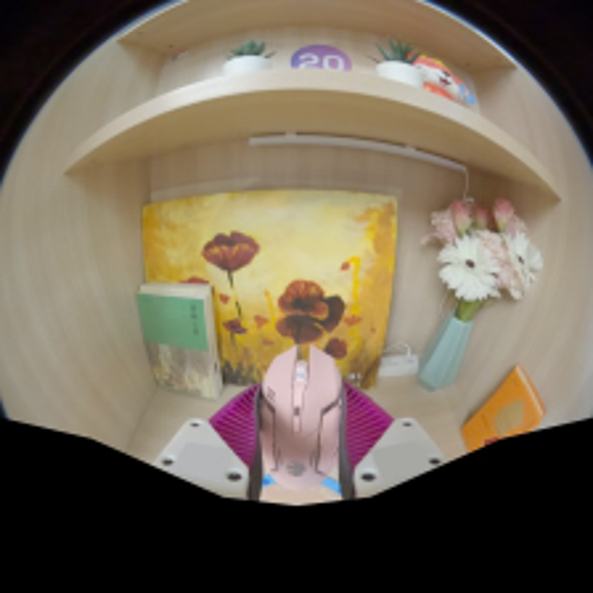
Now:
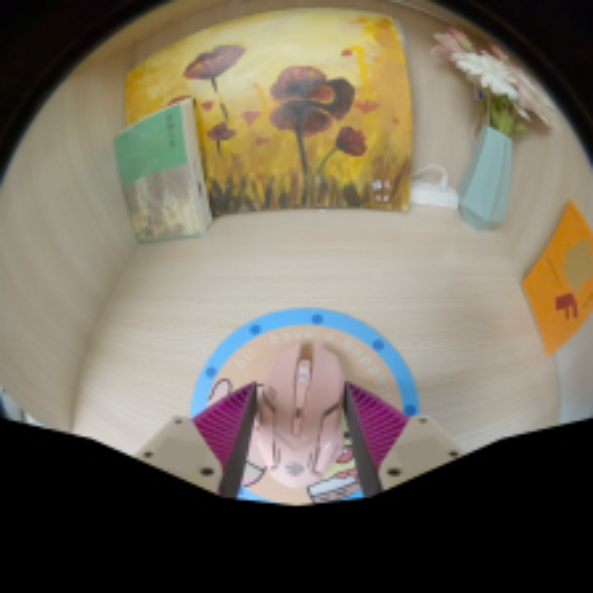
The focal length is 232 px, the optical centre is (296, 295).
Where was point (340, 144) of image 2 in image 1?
[327, 350]
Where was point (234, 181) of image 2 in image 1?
[243, 365]
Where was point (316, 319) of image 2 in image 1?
hidden
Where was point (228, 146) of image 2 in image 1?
[241, 340]
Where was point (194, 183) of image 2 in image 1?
[212, 365]
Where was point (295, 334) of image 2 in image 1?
hidden
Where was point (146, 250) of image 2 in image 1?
[167, 398]
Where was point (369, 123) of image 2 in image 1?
[351, 334]
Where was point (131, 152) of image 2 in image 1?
[154, 318]
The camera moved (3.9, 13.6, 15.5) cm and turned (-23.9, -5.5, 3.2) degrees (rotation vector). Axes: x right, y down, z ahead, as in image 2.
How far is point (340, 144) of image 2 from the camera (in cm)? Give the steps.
In image 1: (327, 350)
Lens distortion: too large to triangulate
Depth ≈ 27.8 cm
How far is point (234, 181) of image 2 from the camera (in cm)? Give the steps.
In image 1: (243, 365)
Lens distortion: too large to triangulate
Depth ≈ 33.4 cm
